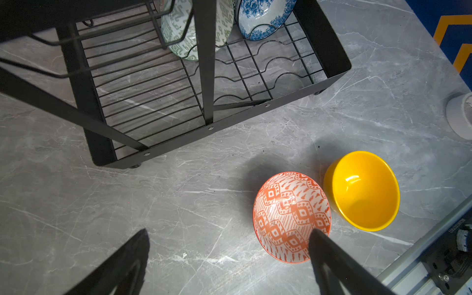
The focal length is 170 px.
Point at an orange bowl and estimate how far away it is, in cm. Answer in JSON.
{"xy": [292, 210], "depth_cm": 28.0}
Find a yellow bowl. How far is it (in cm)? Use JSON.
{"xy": [361, 188], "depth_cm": 29.1}
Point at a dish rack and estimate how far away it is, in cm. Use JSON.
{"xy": [154, 100], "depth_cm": 30.0}
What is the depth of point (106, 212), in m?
0.26
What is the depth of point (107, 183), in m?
0.27
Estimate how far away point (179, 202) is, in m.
0.28
